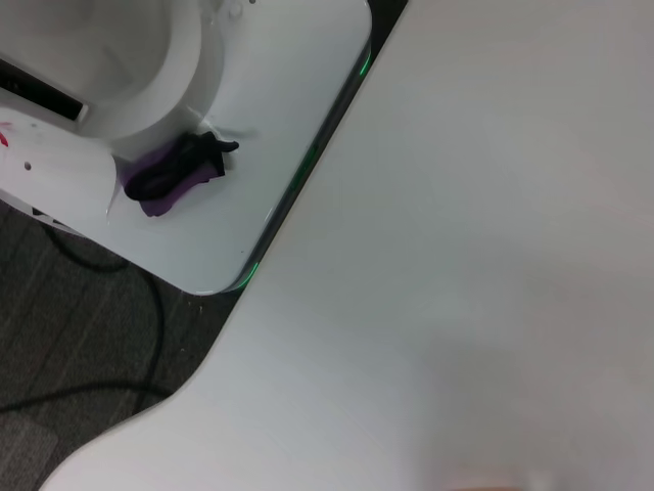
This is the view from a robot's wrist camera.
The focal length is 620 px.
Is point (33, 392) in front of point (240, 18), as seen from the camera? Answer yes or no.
no
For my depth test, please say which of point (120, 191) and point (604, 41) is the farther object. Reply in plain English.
I'd go with point (120, 191).
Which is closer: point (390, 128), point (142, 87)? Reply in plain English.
Point (390, 128) is closer to the camera.
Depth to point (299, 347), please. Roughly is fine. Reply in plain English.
Roughly 0.19 m from the viewpoint.
